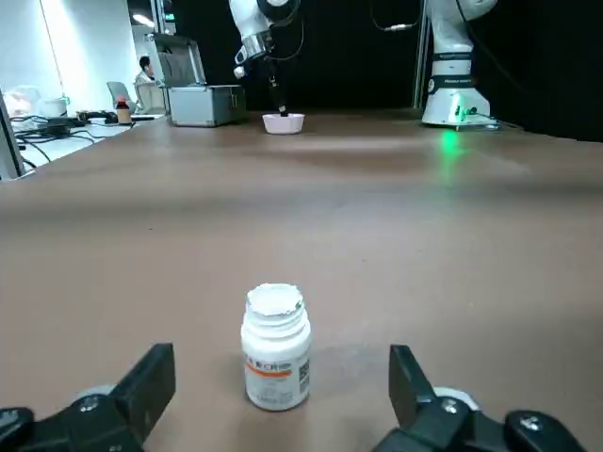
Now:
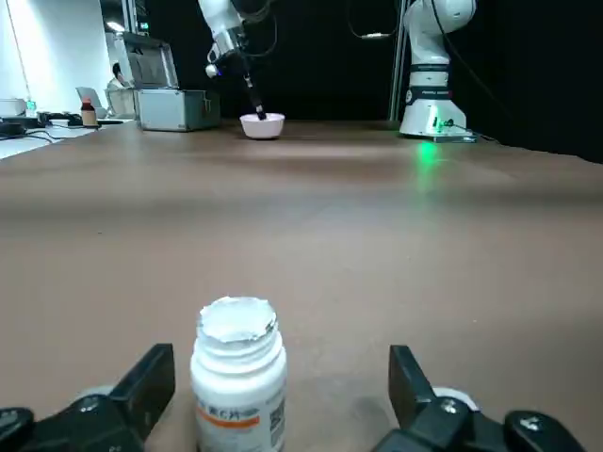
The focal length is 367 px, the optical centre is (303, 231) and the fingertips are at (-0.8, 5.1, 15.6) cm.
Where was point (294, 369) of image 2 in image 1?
[317, 340]
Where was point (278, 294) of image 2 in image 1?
[303, 283]
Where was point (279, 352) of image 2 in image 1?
[305, 324]
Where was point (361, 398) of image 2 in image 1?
[371, 364]
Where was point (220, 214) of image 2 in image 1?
[248, 210]
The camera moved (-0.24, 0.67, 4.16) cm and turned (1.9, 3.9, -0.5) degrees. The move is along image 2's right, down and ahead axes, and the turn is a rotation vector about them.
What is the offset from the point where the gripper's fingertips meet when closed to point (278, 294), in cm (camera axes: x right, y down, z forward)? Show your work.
Same point in image 1: (303, 283)
Lens distortion: small
Without the rotation = (303, 283) rotated by (-1.9, -3.9, 0.5) degrees = (277, 296)
Shift in y = 296 − 294 = 2 px, too small to triangulate
Depth by eye ≈ 24.4 cm
Right of the camera = (x − centre x) × depth ÷ focal length = (278 − 303) × 24.4 ÷ 367 = -1.7 cm
Down from the camera = (y − centre y) × depth ÷ focal length = (294 − 231) × 24.4 ÷ 367 = 4.2 cm
Offset = (right, down, depth) − fingertips = (-1.7, 4.2, 24.4) − (-0.8, 5.1, 15.6) = (-0.9, -0.9, 8.8) cm
Would closing now pinch that exact spot? no
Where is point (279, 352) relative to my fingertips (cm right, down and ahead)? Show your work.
Same point in image 1: (305, 324)
Lens distortion: small
Without the rotation = (305, 324) rotated by (-1.9, -3.9, 0.5) degrees = (279, 337)
Shift in y = 337 − 352 = -15 px
Pixels from centre = 337 − 231 = 106 px
Depth = (focal length × move down − pixels from centre × move ahead) ÷ shift = (367 × 0.67 − 106 × 4.16) ÷ (-15) = (245.89 − 440.96) ÷ (-15) = -195.07 ÷ (-15) = 13.0 cm
Right of the camera = (x − centre x) × depth ÷ focal length = (279 − 303) × 13.0 ÷ 367 = -0.9 cm
Down from the camera = (y − centre y) × depth ÷ focal length = (352 − 231) × 13.0 ÷ 367 = 4.3 cm
Offset = (right, down, depth) − fingertips = (-0.9, 4.3, 13.0) − (-0.8, 5.1, 15.6) = (-0.1, -0.8, -2.6) cm
Would closing now pinch that exact spot? maybe
